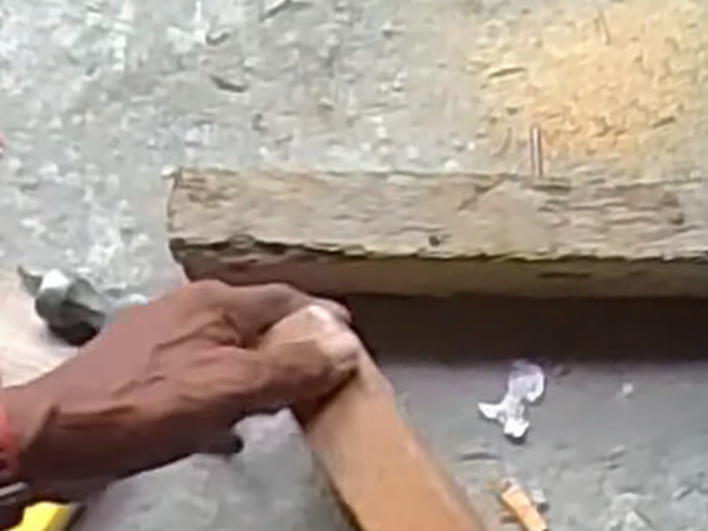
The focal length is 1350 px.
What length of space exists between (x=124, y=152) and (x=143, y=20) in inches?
3.40

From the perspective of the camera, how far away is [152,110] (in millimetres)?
770

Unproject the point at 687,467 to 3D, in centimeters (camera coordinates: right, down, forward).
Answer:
(16.7, 10.1, 66.4)

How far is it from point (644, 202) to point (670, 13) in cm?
16.9

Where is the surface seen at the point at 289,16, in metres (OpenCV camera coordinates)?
(-0.037, -0.144, 0.788)

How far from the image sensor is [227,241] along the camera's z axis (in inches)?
26.25

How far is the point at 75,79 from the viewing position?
77.9 centimetres

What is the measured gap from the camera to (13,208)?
748 mm

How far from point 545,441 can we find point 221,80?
0.908 ft

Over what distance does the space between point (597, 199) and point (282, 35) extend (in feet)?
0.738

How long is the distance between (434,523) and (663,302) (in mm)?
217

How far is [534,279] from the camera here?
2.215ft

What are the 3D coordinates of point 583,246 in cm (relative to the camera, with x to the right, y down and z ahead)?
(11.3, -0.9, 65.8)

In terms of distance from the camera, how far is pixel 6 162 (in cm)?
76.4

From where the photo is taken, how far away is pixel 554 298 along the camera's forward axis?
68.6cm

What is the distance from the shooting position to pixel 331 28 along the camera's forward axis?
2.588ft

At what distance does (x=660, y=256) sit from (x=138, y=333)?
27.1 cm

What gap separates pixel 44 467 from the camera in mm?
485
